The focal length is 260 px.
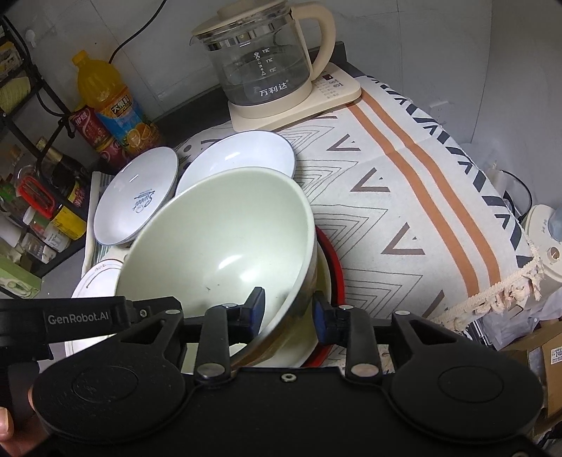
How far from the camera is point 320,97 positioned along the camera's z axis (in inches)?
14.60

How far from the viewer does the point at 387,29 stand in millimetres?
435

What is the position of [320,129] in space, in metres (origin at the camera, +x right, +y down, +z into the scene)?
(0.047, -0.154, 0.365)

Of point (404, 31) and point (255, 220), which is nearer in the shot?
point (255, 220)

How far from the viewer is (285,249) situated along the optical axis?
0.17m

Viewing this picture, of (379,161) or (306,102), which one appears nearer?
(379,161)

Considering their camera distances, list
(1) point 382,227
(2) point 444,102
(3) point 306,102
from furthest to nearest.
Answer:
(2) point 444,102
(3) point 306,102
(1) point 382,227

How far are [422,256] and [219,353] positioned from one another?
9.15 inches

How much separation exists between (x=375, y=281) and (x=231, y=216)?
14.9cm

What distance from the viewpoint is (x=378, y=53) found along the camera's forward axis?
0.49m

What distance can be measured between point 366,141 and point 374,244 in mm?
155

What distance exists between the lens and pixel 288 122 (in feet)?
1.24

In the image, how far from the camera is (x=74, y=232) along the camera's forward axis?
1.254 ft

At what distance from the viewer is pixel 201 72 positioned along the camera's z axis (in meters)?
0.44

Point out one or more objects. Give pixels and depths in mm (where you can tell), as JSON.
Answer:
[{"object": "red-rimmed dish", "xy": [333, 267]}, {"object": "kettle", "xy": [260, 59], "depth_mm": 297}]

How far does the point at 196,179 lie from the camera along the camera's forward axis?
1.185 feet

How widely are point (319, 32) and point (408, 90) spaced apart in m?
0.32

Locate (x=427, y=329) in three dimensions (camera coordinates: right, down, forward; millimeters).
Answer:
(46, 32, 74)
